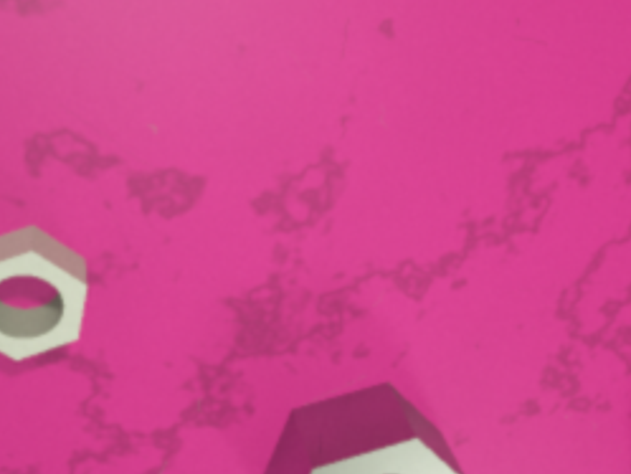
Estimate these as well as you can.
Give an estimate of the distance between the spot at pixel 206,128 and the spot at pixel 457,3. In cm, please. Leave out the unit. Answer: 5.0
Is the spot at pixel 599,183 or is the spot at pixel 457,3 the farther one from the camera? Answer: spot at pixel 599,183
I'd like to know how much farther the spot at pixel 272,373 is than the spot at pixel 206,128 from where the camera is. In cm, please. Leave out the unit. Answer: 2.8
please estimate depth for the spot at pixel 495,100
In cm, please. Leave out the unit. Answer: 17.9
What's the camera's distance to the spot at pixel 3,221, in cm? Leave out the unit. Answer: 16.8
Tell me the distance from the viewpoint to the spot at pixel 584,74. In cm, please. Leave out the unit. Answer: 18.1
